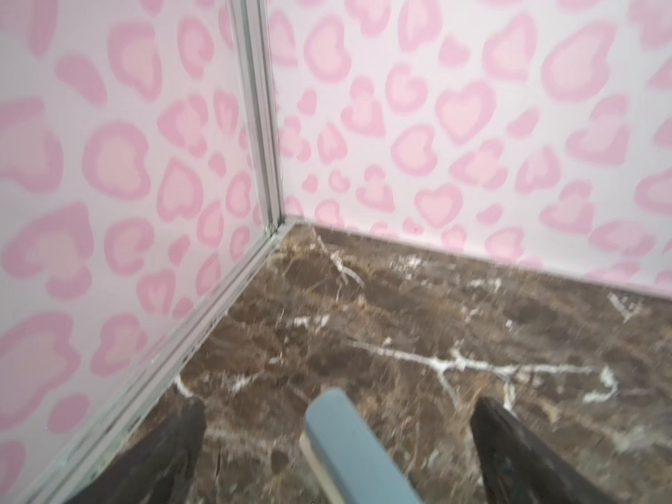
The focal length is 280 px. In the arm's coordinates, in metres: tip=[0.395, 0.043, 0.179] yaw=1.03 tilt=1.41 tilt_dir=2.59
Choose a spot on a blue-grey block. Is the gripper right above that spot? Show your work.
Blue-grey block: pixel (350, 454)
Spot straight below the gripper: below the picture
Offset right in the picture ≈ 0.014 m
Offset up in the picture ≈ 0.029 m
Picture right, in the arm's axes = (cos(yaw), sin(yaw)) = (cos(1.03), sin(1.03)) = (0.515, 0.857)
Picture up, in the arm's axes = (-sin(yaw), cos(yaw)) = (-0.857, 0.515)
Move = offset right × picture right + offset up × picture up = 0.014 × (0.515, 0.857) + 0.029 × (-0.857, 0.515) = (-0.018, 0.027) m
Target = tip + move = (0.395, 0.043) + (-0.018, 0.027) = (0.377, 0.070) m
Distance to move = √((-0.018)² + 0.027²) = 0.032 m
Lined up (within 0.02 m)? 0.032 ≥ 0.02, so no
